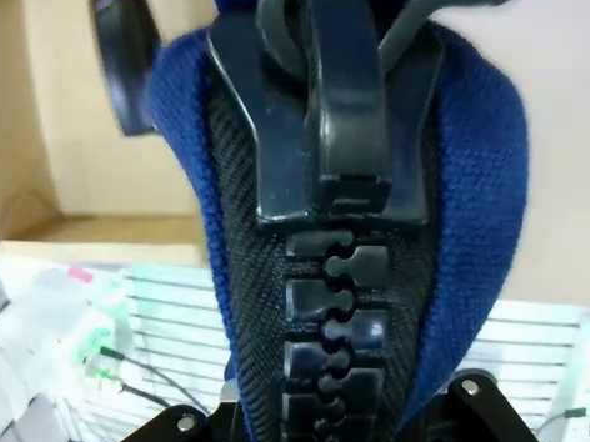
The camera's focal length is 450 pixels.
> Please give distance of the surface at x=580, y=222 from the surface at x=478, y=13. (Unit: millimetres) Roughly is fine. Spell it out.
One hundred sixty-eight millimetres.
> How far would I have to move to get from the surface at x=468, y=61 to the surface at x=475, y=254 in a straight line, in millimetres? Roughly is fine. Spell it out.
Twenty-nine millimetres.
> Of the surface at x=468, y=61 and the surface at x=580, y=222, which has the smaller depth?
The surface at x=468, y=61.
> How far is the surface at x=478, y=13 from where the picture was taken, in millimetres? Roughly is fine. Spell it out.
Two hundred fifty-nine millimetres.
> Depth comparison between the surface at x=475, y=254 and the surface at x=169, y=176: which is farther?
The surface at x=169, y=176.
